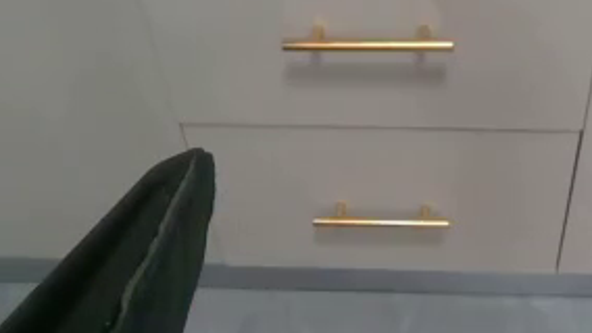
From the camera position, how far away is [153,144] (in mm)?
828

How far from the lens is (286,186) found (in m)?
0.841

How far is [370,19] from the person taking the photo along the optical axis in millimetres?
649

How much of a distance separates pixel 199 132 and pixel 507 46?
357 mm

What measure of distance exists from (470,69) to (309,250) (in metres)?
0.369

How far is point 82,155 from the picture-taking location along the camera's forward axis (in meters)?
0.867

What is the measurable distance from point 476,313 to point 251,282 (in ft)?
1.066

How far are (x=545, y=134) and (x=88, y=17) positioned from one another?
47.6 cm

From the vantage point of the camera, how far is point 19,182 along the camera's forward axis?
0.926m

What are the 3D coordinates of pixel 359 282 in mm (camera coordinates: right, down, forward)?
(92, 164, 958)

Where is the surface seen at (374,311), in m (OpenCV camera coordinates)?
(0.110, 0.200, 0.930)

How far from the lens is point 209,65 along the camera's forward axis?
0.728 metres

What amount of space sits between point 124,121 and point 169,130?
0.168 ft

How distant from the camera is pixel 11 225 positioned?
39.35 inches

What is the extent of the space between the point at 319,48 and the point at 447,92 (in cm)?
14.0

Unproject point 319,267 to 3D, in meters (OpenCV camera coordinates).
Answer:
(0.037, 0.143, 0.971)

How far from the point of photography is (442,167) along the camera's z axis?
76.4cm

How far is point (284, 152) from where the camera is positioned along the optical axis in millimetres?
800
